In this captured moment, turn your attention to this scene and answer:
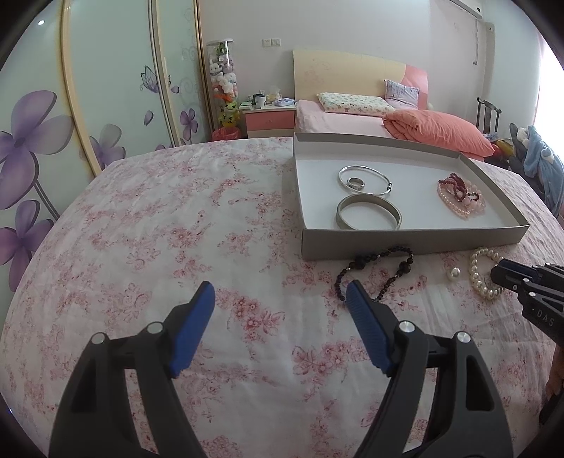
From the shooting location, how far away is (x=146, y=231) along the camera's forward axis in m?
0.208

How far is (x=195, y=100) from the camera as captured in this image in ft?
5.168

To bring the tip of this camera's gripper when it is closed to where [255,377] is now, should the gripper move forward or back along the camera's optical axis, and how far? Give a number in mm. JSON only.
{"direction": "back", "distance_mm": 21}

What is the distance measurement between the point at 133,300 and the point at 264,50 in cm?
225.6

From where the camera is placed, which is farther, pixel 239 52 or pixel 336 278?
pixel 239 52

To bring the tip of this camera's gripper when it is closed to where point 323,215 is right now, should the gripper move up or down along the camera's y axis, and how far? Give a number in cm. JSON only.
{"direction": "up", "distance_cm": 4.9}

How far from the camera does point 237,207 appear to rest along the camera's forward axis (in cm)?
22.8

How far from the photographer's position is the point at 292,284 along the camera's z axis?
0.159m

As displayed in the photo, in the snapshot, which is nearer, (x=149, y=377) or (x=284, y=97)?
(x=149, y=377)

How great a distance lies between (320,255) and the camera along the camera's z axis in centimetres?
16.8

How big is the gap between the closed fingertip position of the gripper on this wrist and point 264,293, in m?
0.029

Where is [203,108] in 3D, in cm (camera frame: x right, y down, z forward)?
(-76.0, -119.2, 179.3)

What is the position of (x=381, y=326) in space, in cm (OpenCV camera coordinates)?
(4.0, 3.8, 7.3)

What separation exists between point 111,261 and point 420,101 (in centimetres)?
269.5

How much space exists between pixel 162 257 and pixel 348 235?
16.4 cm

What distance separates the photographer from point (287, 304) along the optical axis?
14.7 centimetres

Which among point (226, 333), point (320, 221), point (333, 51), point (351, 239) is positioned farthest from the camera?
point (333, 51)

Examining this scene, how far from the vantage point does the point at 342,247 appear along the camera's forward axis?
160 millimetres

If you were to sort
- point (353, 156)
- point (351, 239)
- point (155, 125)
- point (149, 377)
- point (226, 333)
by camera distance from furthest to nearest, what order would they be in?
1. point (155, 125)
2. point (353, 156)
3. point (351, 239)
4. point (226, 333)
5. point (149, 377)

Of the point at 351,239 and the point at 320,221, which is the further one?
the point at 320,221

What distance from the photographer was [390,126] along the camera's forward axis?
1.272 metres

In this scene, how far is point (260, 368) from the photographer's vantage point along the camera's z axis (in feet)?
0.375

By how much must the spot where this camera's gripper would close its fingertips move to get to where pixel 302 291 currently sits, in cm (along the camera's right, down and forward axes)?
(1.6, 1.1, 2.4)

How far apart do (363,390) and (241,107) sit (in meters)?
2.097

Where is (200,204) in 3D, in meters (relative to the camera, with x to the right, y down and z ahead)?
(-0.094, -0.029, 0.237)

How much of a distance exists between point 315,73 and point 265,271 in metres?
2.150

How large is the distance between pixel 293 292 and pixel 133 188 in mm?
298
